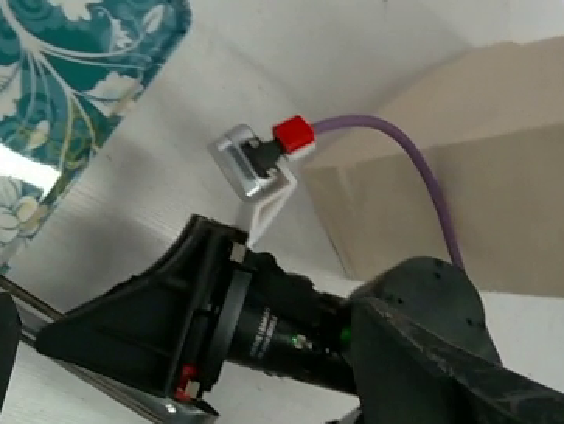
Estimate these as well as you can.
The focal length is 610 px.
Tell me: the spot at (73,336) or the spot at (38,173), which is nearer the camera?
The spot at (73,336).
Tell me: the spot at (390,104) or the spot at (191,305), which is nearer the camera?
The spot at (191,305).
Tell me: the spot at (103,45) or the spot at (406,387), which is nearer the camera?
The spot at (406,387).
